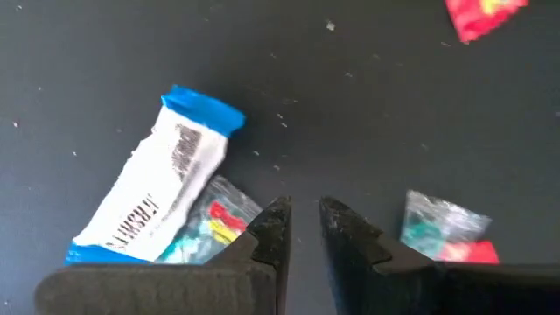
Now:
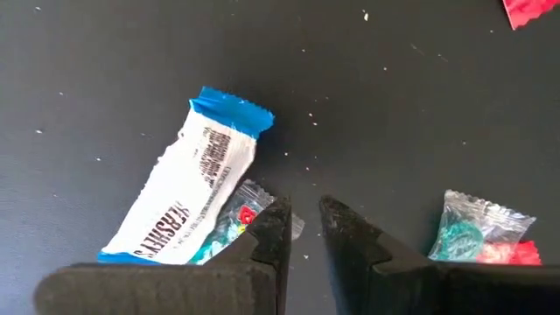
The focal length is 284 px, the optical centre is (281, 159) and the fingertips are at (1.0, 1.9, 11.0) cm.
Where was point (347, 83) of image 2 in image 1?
[314, 88]
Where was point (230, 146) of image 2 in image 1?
[201, 142]
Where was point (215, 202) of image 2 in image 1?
[186, 196]
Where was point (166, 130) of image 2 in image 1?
[139, 126]
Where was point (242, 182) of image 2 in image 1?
[213, 178]
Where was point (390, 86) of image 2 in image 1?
[354, 91]
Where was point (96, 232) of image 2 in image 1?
[68, 223]
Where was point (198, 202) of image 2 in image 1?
[169, 196]
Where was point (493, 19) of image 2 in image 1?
[446, 32]
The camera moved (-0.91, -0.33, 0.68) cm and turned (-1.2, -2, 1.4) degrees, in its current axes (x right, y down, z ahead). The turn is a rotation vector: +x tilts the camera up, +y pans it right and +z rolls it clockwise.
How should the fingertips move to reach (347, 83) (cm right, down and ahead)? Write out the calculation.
Match in image 1: (314, 88)
Lens distortion: small
Corrected for the turn = (314, 88) rotated by (1.2, 2, -1.4) degrees = (322, 80)
Shift in x = 322 - 347 = -25 px
Pixels from centre = 322 - 281 = 41 px
Depth = (focal length * move right - pixels from centre * move ahead) / shift = (284 * (-0.91) - 41 * 0.68) / (-25) = (-258.44 - 27.88) / (-25) = -286.32 / (-25) = 11.5 cm
Right of the camera = (x - centre x) * depth / focal length = (347 - 281) * 11.5 / 284 = 2.7 cm
Down from the camera = (y - centre y) * depth / focal length = (83 - 159) * 11.5 / 284 = -3.1 cm
From the fingertips = (right, down, depth) - fingertips = (2.7, -3.1, 11.5) - (1.0, 1.9, 11.0) = (1.7, -5.0, 0.5) cm
Between the fingers? no
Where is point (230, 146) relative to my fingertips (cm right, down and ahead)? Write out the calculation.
Match in image 1: (201, 142)
Lens distortion: small
Corrected for the turn = (201, 142) rotated by (1.2, 2, -1.4) degrees = (211, 138)
Shift in x = 211 - 230 = -19 px
Pixels from centre = 211 - 281 = -70 px
Depth = (focal length * move right - pixels from centre * move ahead) / shift = (284 * (-0.91) - (-70) * 0.68) / (-19) = (-258.44 - (-47.6)) / (-19) = -210.84 / (-19) = 11.1 cm
Right of the camera = (x - centre x) * depth / focal length = (230 - 281) * 11.1 / 284 = -2.0 cm
Down from the camera = (y - centre y) * depth / focal length = (146 - 159) * 11.1 / 284 = -0.5 cm
From the fingertips = (right, down, depth) - fingertips = (-2.0, -0.5, 11.1) - (1.0, 1.9, 11.0) = (-3.0, -2.4, 0.1) cm
Between the fingers? no
